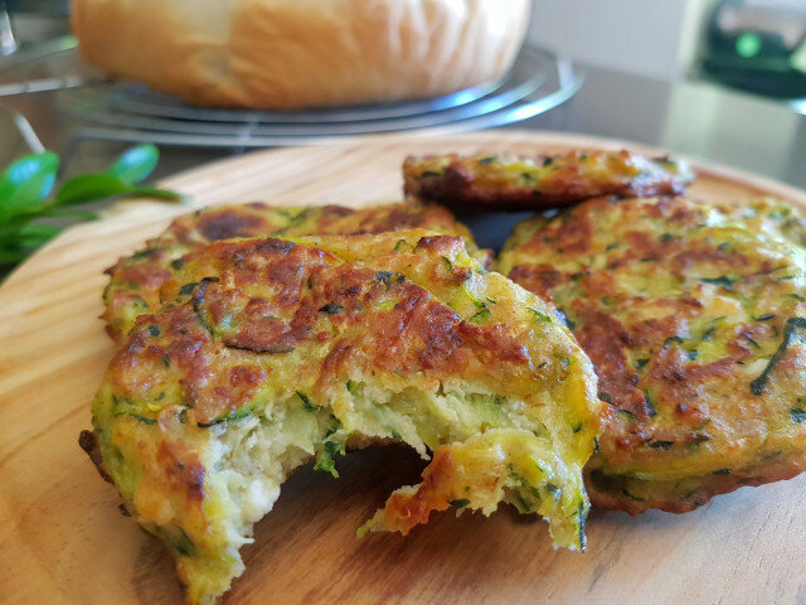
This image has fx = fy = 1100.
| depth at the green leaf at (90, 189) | 0.30 m |
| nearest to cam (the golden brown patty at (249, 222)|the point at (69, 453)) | the point at (69, 453) |
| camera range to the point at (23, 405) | 0.23 m |
